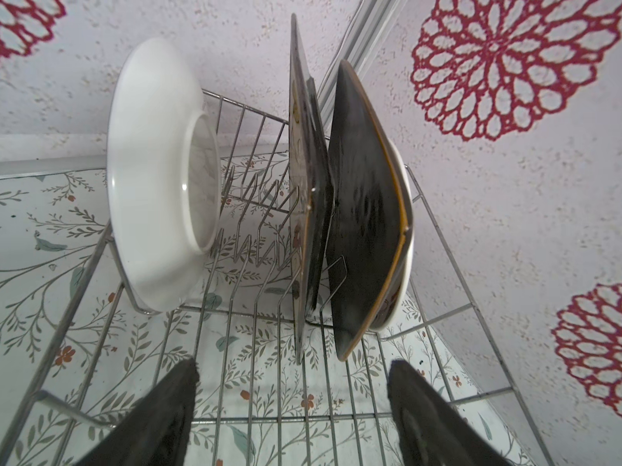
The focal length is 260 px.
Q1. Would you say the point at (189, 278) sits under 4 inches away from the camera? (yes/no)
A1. No

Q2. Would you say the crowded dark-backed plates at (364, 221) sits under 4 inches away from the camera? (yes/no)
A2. No

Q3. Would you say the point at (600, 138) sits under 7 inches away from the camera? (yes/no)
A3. No

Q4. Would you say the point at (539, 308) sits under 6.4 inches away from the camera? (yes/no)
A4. No

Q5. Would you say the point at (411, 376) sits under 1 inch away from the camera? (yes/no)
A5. No

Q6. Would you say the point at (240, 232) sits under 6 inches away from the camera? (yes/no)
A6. No

